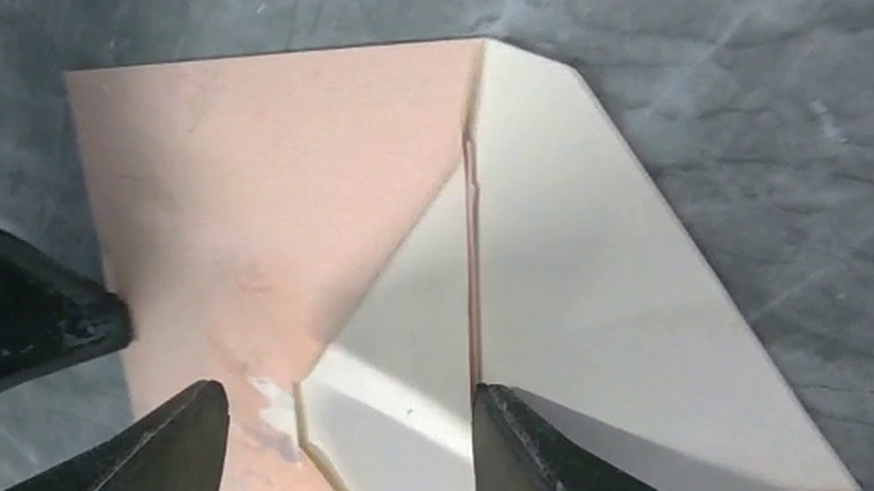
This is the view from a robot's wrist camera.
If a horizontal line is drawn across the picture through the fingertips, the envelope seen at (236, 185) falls above it.
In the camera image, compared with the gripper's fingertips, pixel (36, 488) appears lower.
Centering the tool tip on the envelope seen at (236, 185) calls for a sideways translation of 2.6 centimetres to the left.
